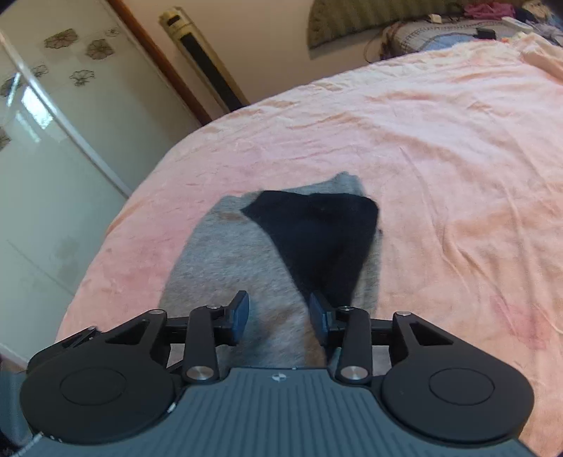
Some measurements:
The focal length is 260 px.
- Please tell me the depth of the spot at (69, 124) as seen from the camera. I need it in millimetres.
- 674mm
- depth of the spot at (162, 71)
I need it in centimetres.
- 119.0cm
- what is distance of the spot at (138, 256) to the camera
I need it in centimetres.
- 39.7cm
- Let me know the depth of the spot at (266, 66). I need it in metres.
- 1.154m
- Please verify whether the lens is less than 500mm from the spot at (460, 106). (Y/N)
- Y
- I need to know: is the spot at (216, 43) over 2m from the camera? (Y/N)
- N
